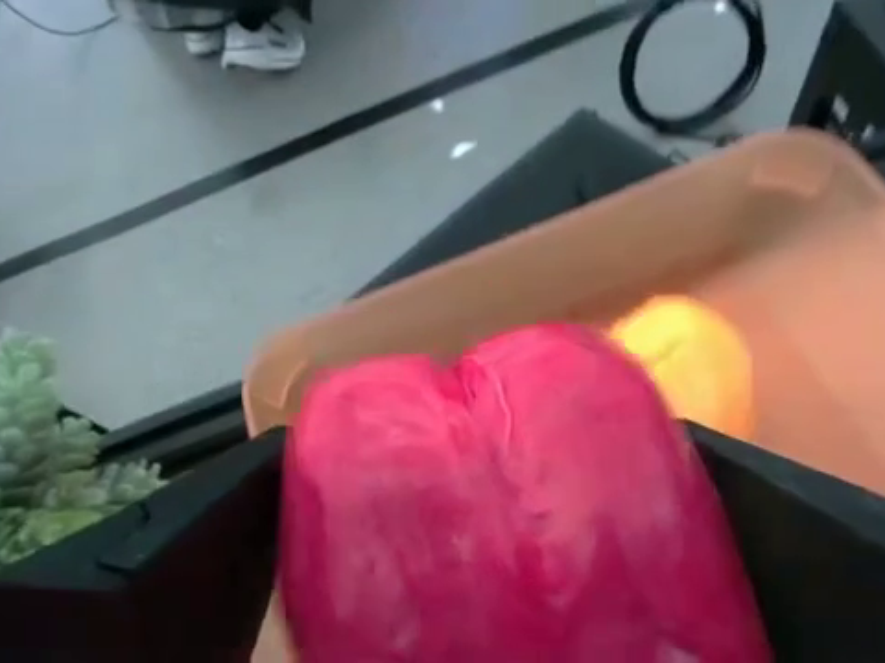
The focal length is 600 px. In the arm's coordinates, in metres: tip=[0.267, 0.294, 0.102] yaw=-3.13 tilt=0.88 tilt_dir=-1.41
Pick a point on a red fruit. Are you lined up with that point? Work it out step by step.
Red fruit: at (520, 498)
Where the gripper would land, going straight down: (478, 441)
Gap right in the image ≈ 0.008 m
Gap up in the image ≈ -0.017 m
Image right, in the arm's axes = (cos(yaw), sin(yaw)) = (cos(-3.13), sin(-3.13)) = (-1.000, -0.012)
Image up, in the arm's axes = (-sin(yaw), cos(yaw)) = (0.012, -1.000)
Move = gap right × image right + gap up × image up = 0.008 × (-1.000, -0.012) + (-0.017) × (0.012, -1.000) = (-0.008, 0.017) m
New position = tip + move = (0.267, 0.294) + (-0.008, 0.017) = (0.259, 0.311) m
Length of the move = √((-0.008)² + 0.017²) = 0.019 m
Lined up (within 0.02 m)? 0.019 < 0.02, so yes
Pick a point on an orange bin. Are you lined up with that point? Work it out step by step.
Orange bin: at (861, 258)
Where the gripper would land, going straight down: (478, 441)
Gap right in the image ≈ 0.109 m
Gap up in the image ≈ 0.068 m
Image right, in the arm's axes = (cos(yaw), sin(yaw)) = (cos(-3.13), sin(-3.13)) = (-1.000, -0.012)
Image up, in the arm's axes = (-sin(yaw), cos(yaw)) = (0.012, -1.000)
Move = gap right × image right + gap up × image up = 0.109 × (-1.000, -0.012) + 0.068 × (0.012, -1.000) = (-0.108, -0.069) m
New position = tip + move = (0.267, 0.294) + (-0.108, -0.069) = (0.159, 0.225) m
Length of the move = √((-0.108)² + (-0.069)²) = 0.128 m
Lined up (within 0.02 m)? 0.128 ≥ 0.02, so no
